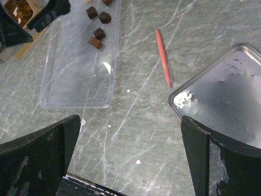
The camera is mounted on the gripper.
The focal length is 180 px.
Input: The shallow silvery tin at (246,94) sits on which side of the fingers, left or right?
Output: right
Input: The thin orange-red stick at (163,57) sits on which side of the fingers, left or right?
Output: right
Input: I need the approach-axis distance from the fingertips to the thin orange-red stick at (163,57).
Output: 23.7 cm
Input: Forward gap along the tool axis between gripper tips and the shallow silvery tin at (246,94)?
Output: 12.9 cm
